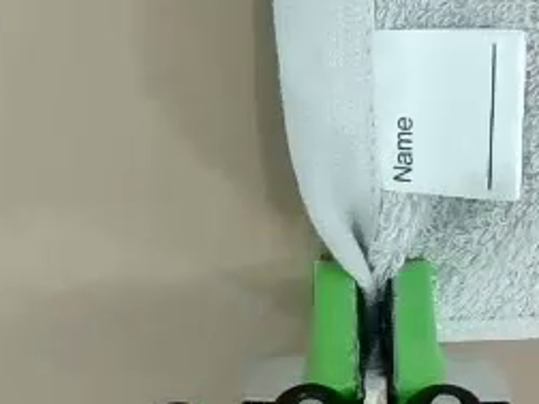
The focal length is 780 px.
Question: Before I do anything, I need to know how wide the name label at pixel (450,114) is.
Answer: about 2.8 centimeters

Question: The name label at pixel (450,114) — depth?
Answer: about 14.2 centimeters

